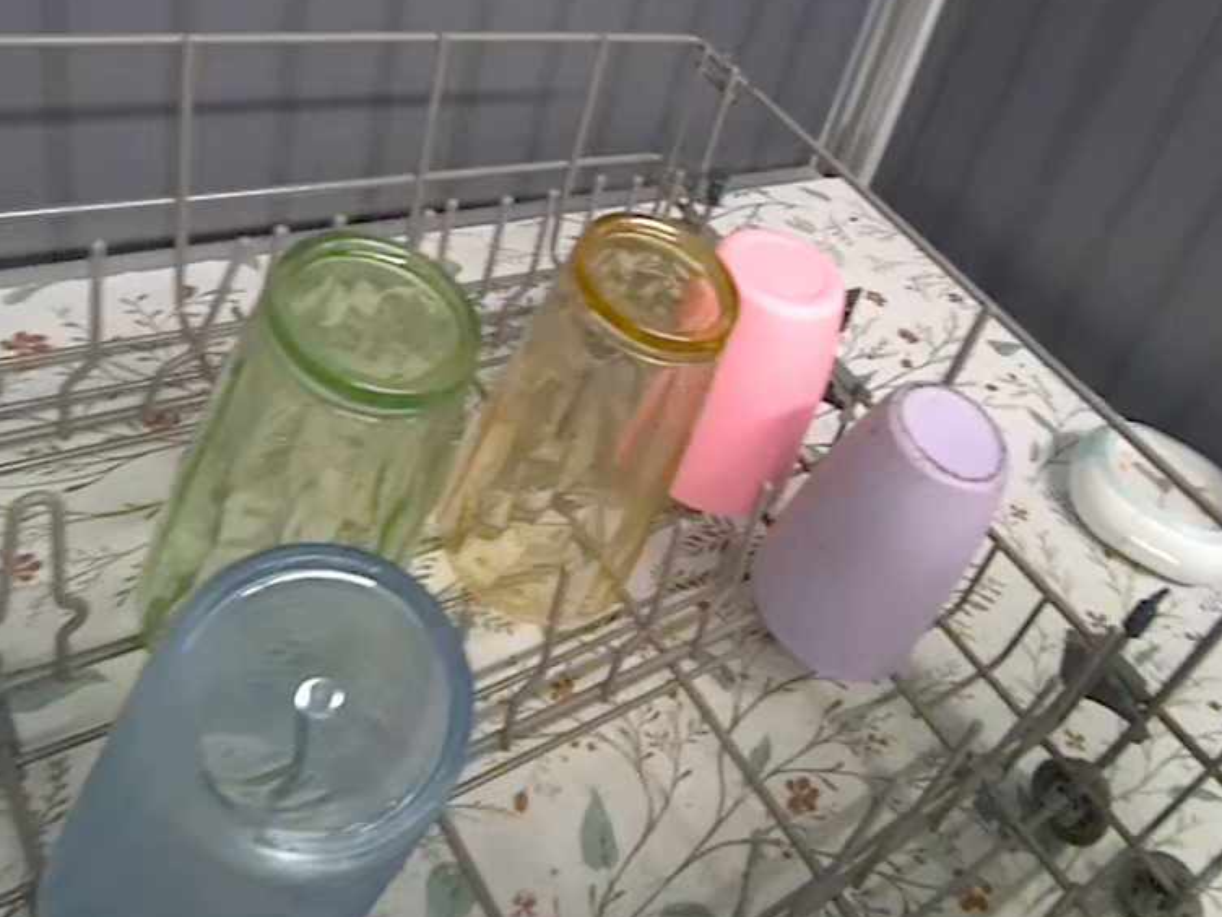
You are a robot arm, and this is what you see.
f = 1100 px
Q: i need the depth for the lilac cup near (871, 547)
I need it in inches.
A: ~16.3 inches
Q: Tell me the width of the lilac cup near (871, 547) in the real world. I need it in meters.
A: ~0.068 meters
